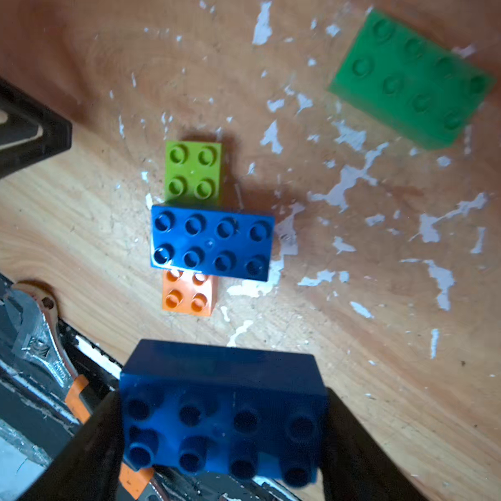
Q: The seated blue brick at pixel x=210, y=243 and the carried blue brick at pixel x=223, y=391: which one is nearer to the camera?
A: It looks like the carried blue brick is nearer.
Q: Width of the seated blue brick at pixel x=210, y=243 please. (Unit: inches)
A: It measures about 1.2 inches.
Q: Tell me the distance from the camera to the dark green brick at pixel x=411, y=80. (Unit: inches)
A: Roughly 5.2 inches.
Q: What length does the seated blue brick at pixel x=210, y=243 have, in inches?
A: It comes to about 2.5 inches.
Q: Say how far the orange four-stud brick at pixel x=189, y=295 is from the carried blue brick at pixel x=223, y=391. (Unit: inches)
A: approx 3.6 inches
